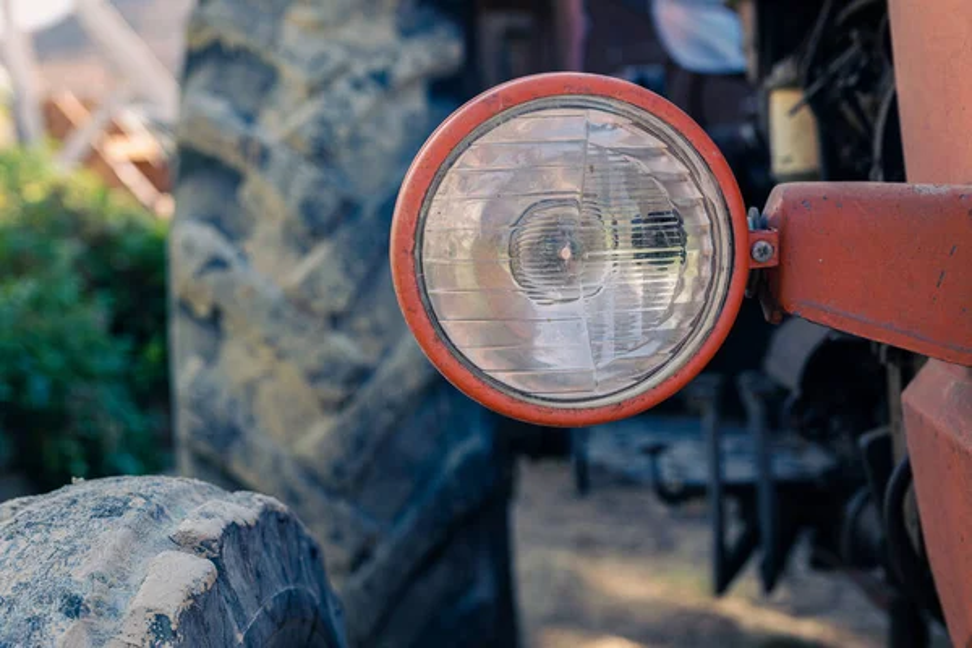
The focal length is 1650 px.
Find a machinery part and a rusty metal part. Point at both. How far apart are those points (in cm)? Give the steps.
Machinery part: at (564, 248), depth ≈ 84.4 cm
Rusty metal part: at (426, 180), depth ≈ 81.7 cm
Offset in the image plane ≈ 7.7 cm
Depth offset = 84.4 - 81.7 = 2.7 cm
Total distance = √(offset in the image plane² + depth offset²) = √(7.7² + 2.7²) = 8.2 cm
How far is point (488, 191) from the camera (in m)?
0.84
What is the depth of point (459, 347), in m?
0.84
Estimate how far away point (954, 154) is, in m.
0.82
